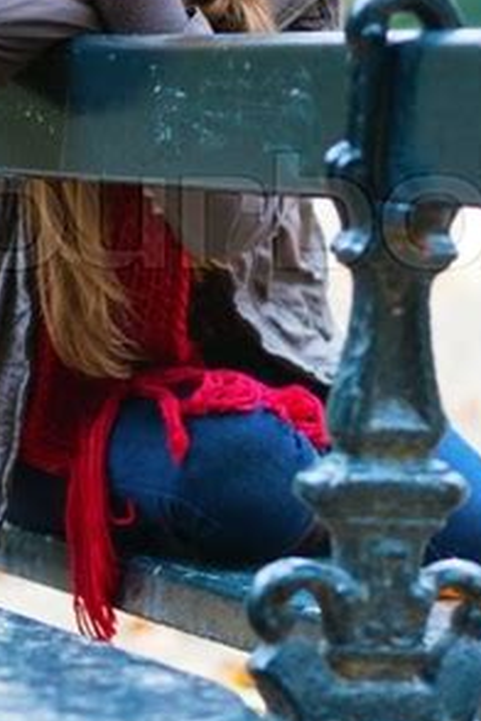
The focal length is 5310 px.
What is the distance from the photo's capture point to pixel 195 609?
230 inches

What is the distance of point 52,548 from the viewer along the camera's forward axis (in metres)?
6.49

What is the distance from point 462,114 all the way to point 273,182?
488 millimetres

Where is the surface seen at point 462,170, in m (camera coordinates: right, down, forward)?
(0.19, -0.16, 4.52)

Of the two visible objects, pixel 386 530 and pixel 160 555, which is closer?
pixel 386 530

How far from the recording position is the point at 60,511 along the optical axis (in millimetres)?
6525

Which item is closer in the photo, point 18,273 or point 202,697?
point 202,697

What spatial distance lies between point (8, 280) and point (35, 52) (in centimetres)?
64

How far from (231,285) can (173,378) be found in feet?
0.47

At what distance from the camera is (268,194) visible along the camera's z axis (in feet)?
16.9

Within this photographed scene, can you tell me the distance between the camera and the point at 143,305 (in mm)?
5964

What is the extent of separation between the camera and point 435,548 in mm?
5809

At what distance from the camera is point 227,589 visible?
5674mm

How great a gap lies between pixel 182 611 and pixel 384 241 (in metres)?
1.33

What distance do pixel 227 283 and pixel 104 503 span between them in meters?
0.29

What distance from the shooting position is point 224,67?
16.5 ft

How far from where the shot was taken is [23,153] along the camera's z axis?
226 inches

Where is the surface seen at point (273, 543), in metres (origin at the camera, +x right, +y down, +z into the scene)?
(0.04, 0.20, 5.90)

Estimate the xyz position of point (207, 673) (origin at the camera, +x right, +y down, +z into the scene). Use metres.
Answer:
(-0.06, 0.60, 10.28)

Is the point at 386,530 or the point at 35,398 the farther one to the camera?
the point at 35,398

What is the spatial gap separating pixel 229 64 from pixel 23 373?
1193 millimetres
